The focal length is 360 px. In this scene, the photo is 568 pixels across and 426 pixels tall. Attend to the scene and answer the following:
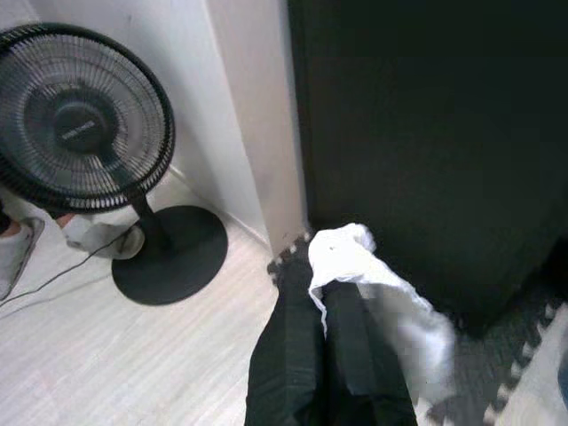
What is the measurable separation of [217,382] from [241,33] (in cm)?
69.4

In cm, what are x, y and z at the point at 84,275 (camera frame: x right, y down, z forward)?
(-56.3, 17.7, 101.0)

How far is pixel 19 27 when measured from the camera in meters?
0.561

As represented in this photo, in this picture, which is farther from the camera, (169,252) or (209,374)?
(169,252)

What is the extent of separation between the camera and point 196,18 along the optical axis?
51.1 centimetres

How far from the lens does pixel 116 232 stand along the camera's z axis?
1.003m

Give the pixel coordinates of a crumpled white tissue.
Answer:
(373, 311)

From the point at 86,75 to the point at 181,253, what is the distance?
19.70 inches

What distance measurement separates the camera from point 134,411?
0.785m

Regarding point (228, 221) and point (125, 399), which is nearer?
point (125, 399)

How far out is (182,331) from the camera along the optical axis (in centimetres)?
87.4

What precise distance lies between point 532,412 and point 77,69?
1.038 metres

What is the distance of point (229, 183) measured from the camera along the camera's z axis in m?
0.837

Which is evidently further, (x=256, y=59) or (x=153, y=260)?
(x=153, y=260)

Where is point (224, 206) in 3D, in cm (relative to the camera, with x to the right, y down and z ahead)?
(-16.8, -1.5, 97.7)

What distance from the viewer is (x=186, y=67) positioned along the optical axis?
0.620 meters

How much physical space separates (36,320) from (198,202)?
0.519 metres

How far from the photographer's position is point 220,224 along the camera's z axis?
1.018 meters
